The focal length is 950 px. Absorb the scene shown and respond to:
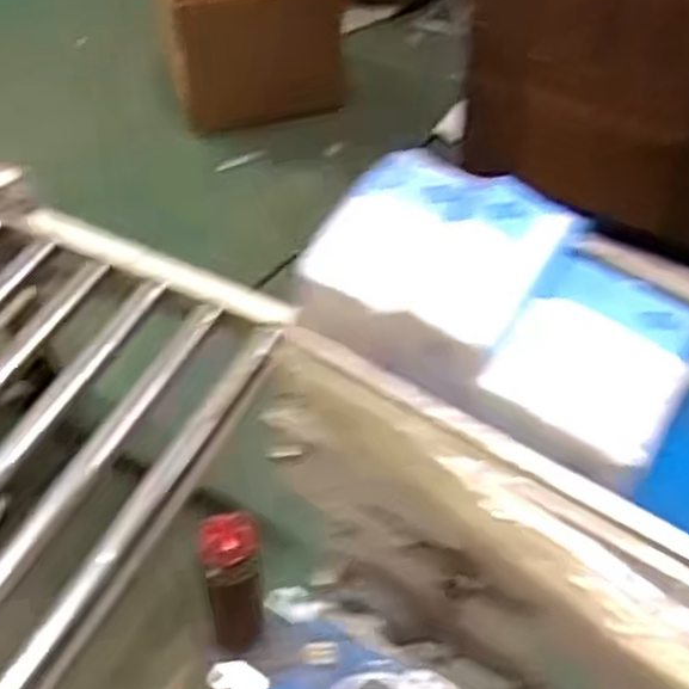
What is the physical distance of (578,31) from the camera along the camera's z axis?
141.1 cm

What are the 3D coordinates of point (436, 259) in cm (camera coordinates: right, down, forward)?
(5.3, -4.8, 53.7)

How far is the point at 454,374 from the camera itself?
513 millimetres

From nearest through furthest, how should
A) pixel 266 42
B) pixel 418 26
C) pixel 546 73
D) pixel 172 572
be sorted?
pixel 172 572 < pixel 546 73 < pixel 266 42 < pixel 418 26

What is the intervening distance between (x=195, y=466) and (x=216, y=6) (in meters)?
1.09

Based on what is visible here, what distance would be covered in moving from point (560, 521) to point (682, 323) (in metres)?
0.15

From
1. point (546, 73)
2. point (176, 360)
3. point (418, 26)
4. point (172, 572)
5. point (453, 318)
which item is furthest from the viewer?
point (418, 26)

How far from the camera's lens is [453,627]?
0.59 metres

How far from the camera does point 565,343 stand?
0.52m

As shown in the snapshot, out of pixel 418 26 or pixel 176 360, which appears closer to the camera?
pixel 176 360

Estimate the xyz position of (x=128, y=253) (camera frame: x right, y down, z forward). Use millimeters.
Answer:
(-251, -106, 1117)

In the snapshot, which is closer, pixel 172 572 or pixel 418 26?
pixel 172 572

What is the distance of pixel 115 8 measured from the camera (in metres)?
2.75

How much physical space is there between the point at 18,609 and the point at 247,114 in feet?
4.05

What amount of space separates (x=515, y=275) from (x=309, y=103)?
147.8 centimetres

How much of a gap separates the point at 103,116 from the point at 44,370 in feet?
3.19

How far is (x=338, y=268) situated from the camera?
52.6 cm

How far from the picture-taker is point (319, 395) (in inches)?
20.56

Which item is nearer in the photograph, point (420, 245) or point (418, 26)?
point (420, 245)

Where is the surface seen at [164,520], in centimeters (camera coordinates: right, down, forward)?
(-17.4, 17.0, 92.7)

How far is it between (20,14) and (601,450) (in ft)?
8.35

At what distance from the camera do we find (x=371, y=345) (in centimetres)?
53.4

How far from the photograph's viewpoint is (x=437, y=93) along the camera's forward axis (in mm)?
1974
